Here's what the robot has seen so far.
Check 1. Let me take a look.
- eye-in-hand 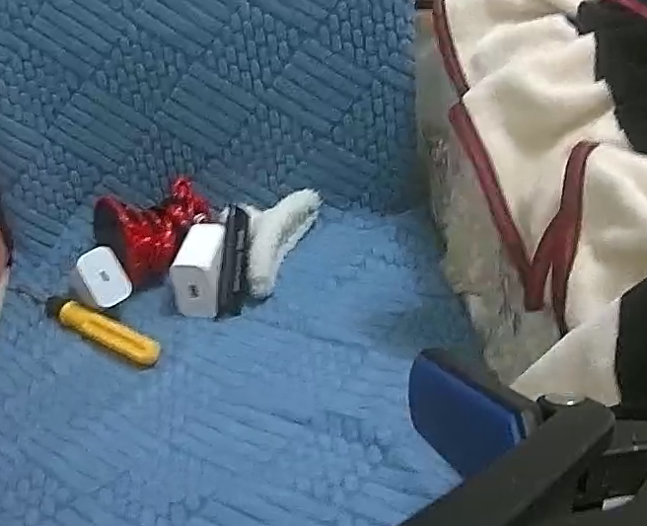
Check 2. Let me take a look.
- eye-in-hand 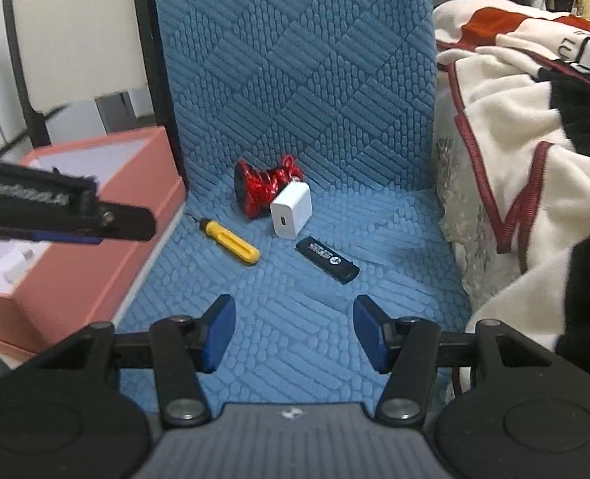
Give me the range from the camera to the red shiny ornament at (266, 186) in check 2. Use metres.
0.46 m
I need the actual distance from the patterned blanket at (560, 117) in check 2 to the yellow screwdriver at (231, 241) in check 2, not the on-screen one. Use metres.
0.38 m
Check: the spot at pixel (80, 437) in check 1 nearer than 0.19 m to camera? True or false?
false
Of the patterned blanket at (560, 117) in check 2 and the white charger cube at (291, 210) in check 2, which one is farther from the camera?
the white charger cube
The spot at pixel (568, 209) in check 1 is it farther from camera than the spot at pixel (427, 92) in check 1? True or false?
false
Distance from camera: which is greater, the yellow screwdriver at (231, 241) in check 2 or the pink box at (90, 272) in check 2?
the yellow screwdriver
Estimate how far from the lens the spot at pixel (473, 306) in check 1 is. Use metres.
0.53 m
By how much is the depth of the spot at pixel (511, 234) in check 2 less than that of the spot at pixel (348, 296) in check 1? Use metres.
0.33 m
